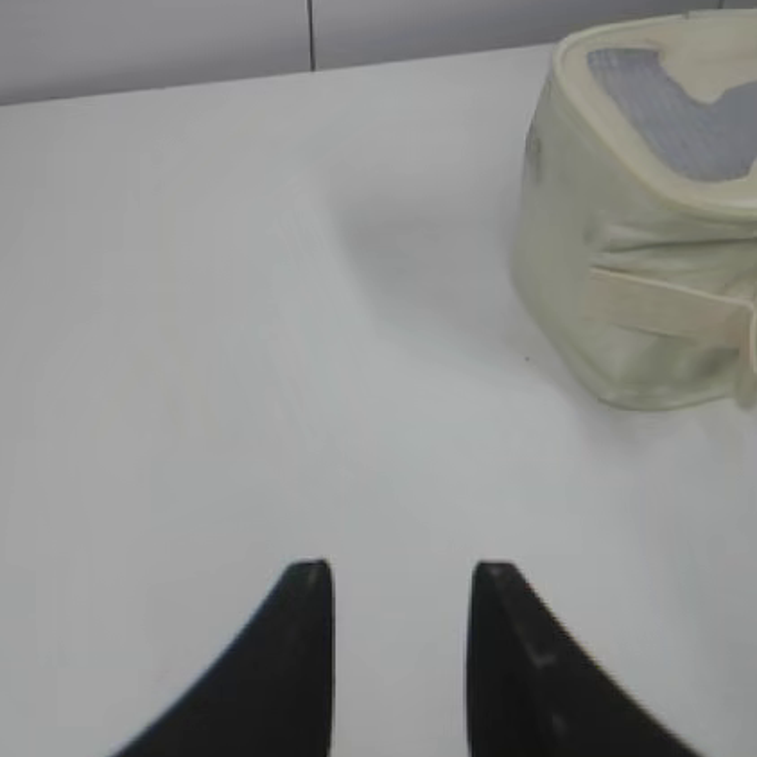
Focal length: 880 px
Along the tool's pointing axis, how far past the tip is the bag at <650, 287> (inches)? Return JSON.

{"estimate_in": 11.2}

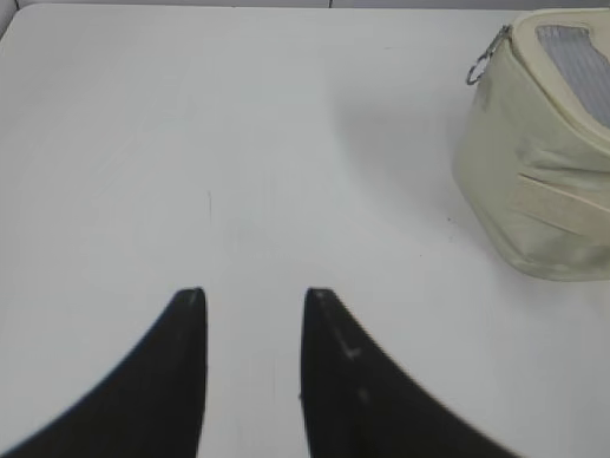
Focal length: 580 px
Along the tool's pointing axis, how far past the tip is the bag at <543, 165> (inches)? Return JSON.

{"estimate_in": 9.6}

